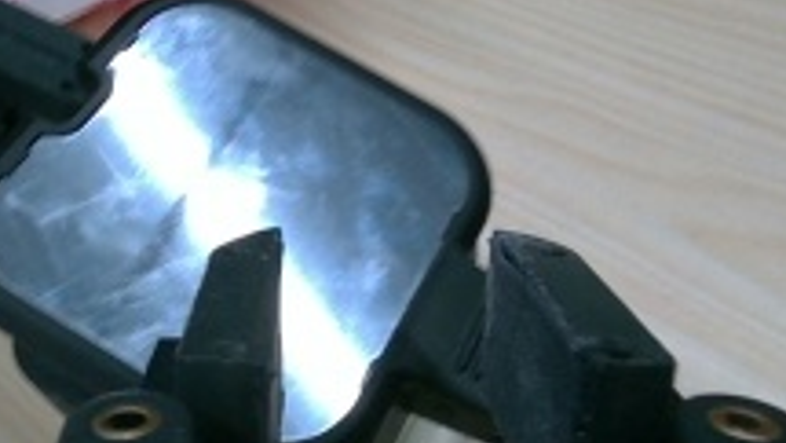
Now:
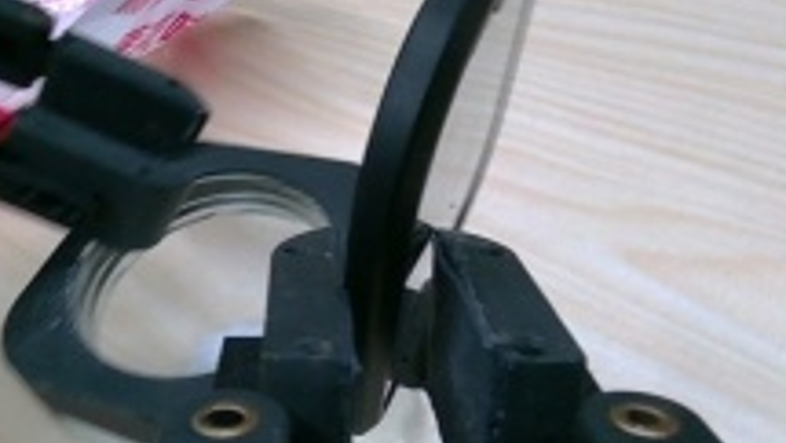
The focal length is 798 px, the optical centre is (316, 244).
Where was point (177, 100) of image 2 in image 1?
moved
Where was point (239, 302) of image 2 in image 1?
hidden
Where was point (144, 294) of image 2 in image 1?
hidden
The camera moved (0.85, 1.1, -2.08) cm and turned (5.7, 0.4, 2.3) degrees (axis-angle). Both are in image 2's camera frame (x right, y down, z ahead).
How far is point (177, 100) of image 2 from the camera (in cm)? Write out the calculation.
In image 1: it moved, so can't triangulate
Depth by eye ≈ 19.3 cm
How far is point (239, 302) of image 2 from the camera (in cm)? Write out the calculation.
In image 1: hidden, so can't triangulate
Depth by eye ≈ 26.8 cm
